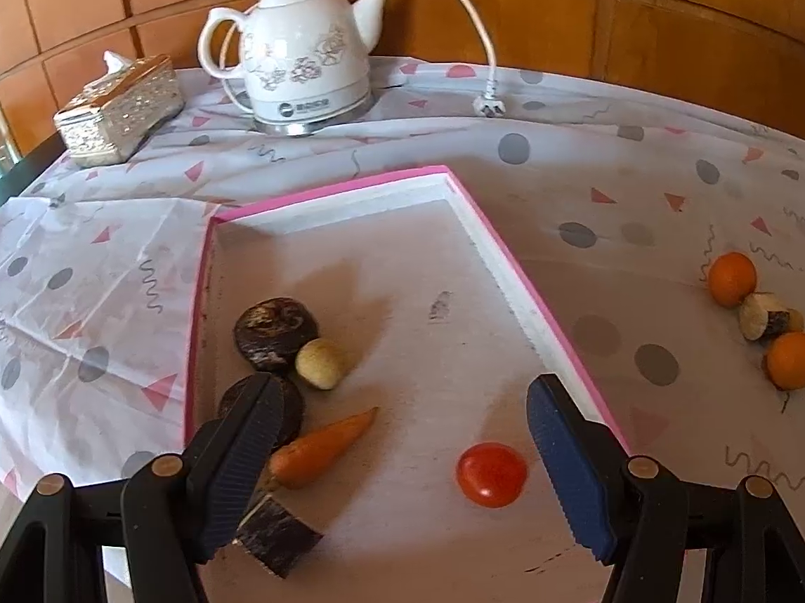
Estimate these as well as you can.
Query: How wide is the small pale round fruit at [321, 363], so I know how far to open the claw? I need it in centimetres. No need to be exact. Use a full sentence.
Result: The small pale round fruit at [321, 363] is roughly 2 cm across.
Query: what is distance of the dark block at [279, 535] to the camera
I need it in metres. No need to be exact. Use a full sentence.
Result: The range from the camera to the dark block at [279, 535] is 0.13 m.
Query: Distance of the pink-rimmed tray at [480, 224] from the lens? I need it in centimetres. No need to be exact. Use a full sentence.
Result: From the lens, the pink-rimmed tray at [480, 224] is about 27 cm away.
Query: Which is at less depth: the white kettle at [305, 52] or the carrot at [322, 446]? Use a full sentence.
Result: Between the carrot at [322, 446] and the white kettle at [305, 52], the nearer to the camera turns out to be the carrot.
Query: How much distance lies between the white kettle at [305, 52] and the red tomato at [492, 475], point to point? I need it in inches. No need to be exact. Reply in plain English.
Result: Straight-line distance, the white kettle at [305, 52] to the red tomato at [492, 475]: 16 in.
